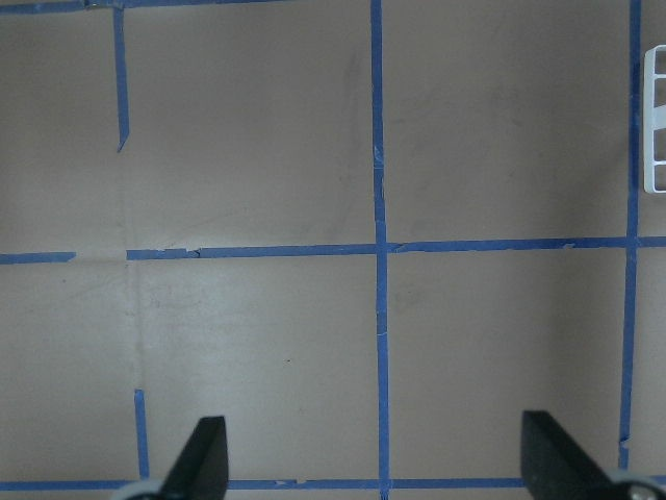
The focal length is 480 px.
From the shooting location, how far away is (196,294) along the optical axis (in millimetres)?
479

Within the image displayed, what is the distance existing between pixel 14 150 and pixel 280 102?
26.6 cm

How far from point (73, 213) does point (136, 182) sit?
0.071m

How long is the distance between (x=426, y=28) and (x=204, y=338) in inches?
14.36

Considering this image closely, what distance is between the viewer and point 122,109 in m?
0.464

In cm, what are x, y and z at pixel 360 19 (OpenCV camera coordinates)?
(2.4, -21.4, 44.9)

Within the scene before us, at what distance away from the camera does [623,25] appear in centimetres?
44.2

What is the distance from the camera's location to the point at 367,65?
453mm

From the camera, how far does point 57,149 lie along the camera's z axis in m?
0.470

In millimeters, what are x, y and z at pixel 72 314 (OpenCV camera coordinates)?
(-264, 64, 485)

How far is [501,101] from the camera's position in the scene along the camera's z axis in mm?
452

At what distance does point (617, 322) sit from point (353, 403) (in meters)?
0.270

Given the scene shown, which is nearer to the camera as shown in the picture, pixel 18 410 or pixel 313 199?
pixel 313 199

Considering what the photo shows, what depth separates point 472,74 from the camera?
0.451 meters

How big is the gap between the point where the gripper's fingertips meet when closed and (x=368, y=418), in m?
0.345

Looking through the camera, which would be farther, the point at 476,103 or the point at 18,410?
the point at 18,410

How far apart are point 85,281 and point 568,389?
1.607 feet

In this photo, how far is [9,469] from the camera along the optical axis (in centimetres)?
50.3

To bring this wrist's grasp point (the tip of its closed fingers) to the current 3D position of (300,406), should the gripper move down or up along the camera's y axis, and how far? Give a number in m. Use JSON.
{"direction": "down", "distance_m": 0.100}

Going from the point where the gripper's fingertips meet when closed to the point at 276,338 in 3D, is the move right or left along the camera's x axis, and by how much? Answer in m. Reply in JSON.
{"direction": "left", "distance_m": 0.070}

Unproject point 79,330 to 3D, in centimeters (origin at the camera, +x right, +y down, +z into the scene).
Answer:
(-25.7, 8.1, 48.7)

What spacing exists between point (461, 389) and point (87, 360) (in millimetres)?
376

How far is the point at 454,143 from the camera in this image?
1.500 feet

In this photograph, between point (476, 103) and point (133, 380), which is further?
point (133, 380)

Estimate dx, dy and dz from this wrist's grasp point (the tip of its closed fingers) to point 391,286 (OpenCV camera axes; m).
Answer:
(0.043, -0.022, 0.312)
